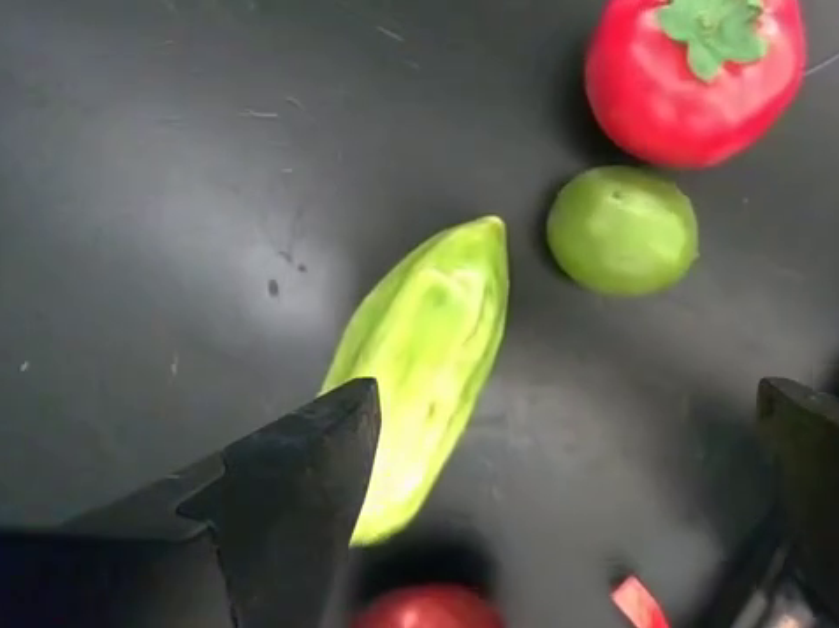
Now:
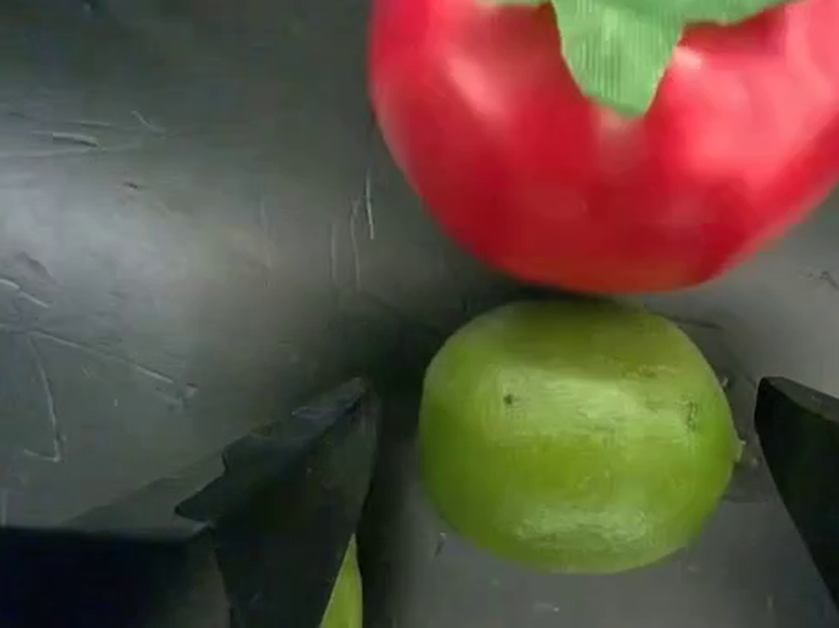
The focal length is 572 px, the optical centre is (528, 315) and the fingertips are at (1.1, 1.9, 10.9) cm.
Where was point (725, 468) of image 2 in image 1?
[691, 254]
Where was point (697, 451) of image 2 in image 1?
[683, 237]
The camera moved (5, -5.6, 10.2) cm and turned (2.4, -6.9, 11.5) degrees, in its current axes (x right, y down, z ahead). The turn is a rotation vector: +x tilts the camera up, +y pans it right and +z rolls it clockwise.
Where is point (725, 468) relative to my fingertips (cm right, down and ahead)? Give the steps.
Match in image 1: (691, 254)
Lens distortion: small
Without the rotation = (691, 254) rotated by (-2.4, 6.9, -11.5) degrees = (753, 237)
Disparity in y = 237 - 468 = -231 px
Pixels from centre = 237 - 315 = -78 px
Depth = (focal length * move down - pixels from centre * move ahead) / disparity = (572 * (-5.6) - (-78) * 10.2) / (-231) = (-3203.2 - (-795.6)) / (-231) = -2407.6 / (-231) = 10.4 cm
Right of the camera = (x - centre x) * depth / focal length = (725 - 528) * 10.4 / 572 = 3.6 cm
Down from the camera = (y - centre y) * depth / focal length = (468 - 315) * 10.4 / 572 = 2.8 cm
Offset = (right, down, depth) - fingertips = (3.6, 2.8, 10.4) - (1.1, 1.9, 10.9) = (2.5, 0.9, -0.5) cm
Would the fingertips close on that exact spot? maybe
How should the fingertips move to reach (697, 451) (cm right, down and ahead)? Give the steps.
Match in image 1: (683, 237)
Lens distortion: small
Without the rotation = (683, 237) rotated by (-2.4, 6.9, -11.5) degrees = (741, 221)
Disparity in y = 221 - 451 = -230 px
Pixels from centre = 221 - 315 = -94 px
Depth = (focal length * move down - pixels from centre * move ahead) / disparity = (572 * (-5.6) - (-94) * 10.2) / (-230) = (-3203.2 - (-958.8)) / (-230) = -2244.4 / (-230) = 9.8 cm
Right of the camera = (x - centre x) * depth / focal length = (697 - 528) * 9.8 / 572 = 2.9 cm
Down from the camera = (y - centre y) * depth / focal length = (451 - 315) * 9.8 / 572 = 2.3 cm
Offset = (right, down, depth) - fingertips = (2.9, 2.3, 9.8) - (1.1, 1.9, 10.9) = (1.8, 0.4, -1.1) cm
Would the fingertips close on that exact spot? yes
